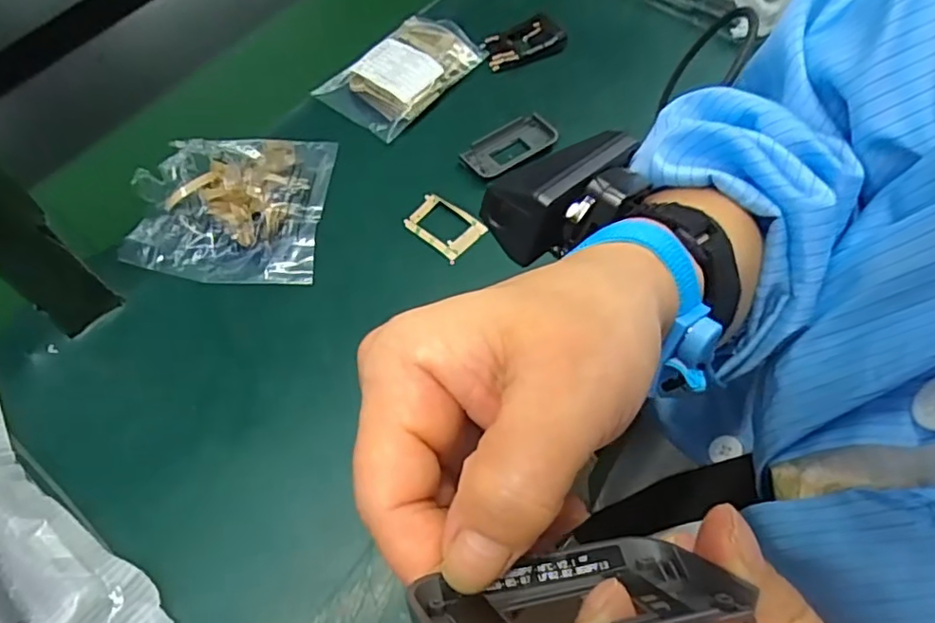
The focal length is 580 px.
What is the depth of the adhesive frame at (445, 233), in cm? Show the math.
Opposite edges: (421, 200), (476, 244)
Physical size ≈ 5.3 cm
Size in the image = √((476 − 421)² + (244 − 200)²) = 70 px
Depth = focal length × physical size / size in the image = 580 × 5.3 / 70 = 43.9 cm
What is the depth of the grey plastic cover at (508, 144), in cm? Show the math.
Opposite edges: (466, 169), (551, 125)
Physical size ≈ 7.6 cm
Size in the image = √((551 − 466)² + (169 − 125)²) = 96 px
Depth = focal length × physical size / size in the image = 580 × 7.6 / 96 = 45.9 cm
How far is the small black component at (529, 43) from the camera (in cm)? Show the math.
Opposite edges: (484, 59), (563, 29)
Physical size ≈ 7.4 cm
Size in the image = √((563 − 484)² + (59 − 29)²) = 85 px
Depth = focal length × physical size / size in the image = 580 × 7.4 / 85 = 50.5 cm
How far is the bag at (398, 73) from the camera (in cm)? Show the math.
Opposite edges: (349, 120), (459, 27)
Physical size ≈ 12.4 cm
Size in the image = √((459 − 349)² + (120 − 27)²) = 144 px
Depth = focal length × physical size / size in the image = 580 × 12.4 / 144 = 49.9 cm
